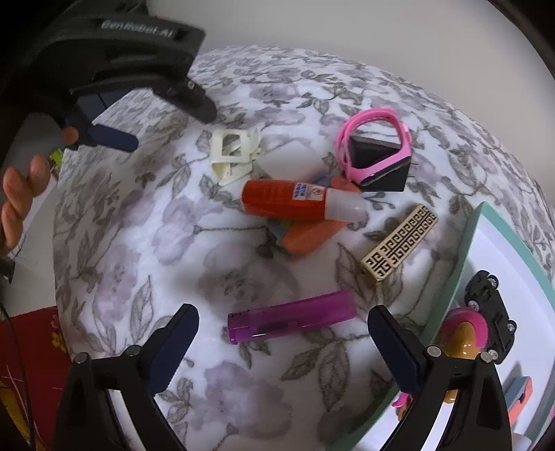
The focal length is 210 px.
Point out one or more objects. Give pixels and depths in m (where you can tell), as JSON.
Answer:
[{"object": "black toy car", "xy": [489, 312]}, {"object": "pink watch", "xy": [375, 146], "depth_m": 0.136}, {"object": "cream hair clip", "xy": [234, 156]}, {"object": "orange glue bottle", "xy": [295, 203], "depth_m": 0.123}, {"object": "pink-haired doll", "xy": [463, 333]}, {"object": "green-rimmed tray", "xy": [451, 278], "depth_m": 0.117}]

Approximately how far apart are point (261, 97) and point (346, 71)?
0.663 ft

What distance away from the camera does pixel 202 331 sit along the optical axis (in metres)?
0.132

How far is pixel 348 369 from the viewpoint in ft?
0.375

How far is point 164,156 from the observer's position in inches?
8.56

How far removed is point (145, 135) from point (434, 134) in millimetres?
421

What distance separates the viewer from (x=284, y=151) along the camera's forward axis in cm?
16.1

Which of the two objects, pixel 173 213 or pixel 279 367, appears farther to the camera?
pixel 173 213

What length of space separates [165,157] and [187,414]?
10.36 inches

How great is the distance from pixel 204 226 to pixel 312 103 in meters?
0.215

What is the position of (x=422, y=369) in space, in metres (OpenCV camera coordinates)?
(0.050, 0.044, 0.053)

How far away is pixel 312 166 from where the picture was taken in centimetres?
15.4

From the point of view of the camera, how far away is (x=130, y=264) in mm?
158

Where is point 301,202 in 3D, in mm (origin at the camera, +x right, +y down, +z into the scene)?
(12, -25, 122)

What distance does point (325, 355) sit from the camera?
120 millimetres

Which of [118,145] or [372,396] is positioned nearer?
[372,396]

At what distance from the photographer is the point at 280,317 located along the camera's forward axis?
0.119 meters

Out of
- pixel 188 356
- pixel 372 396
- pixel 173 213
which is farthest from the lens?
pixel 173 213
